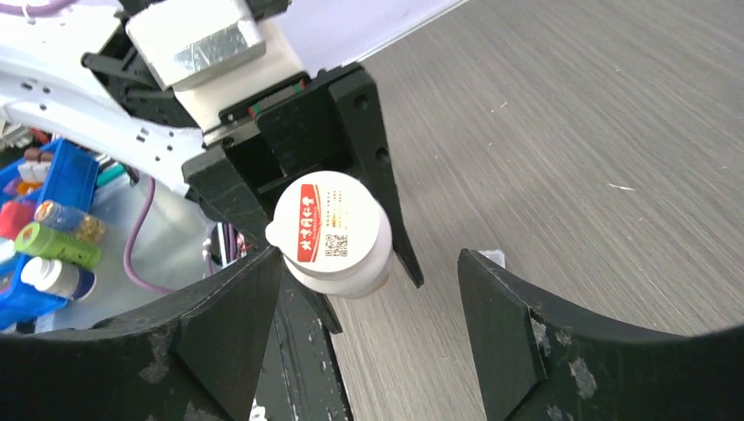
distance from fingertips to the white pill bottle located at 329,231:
2.0 cm.
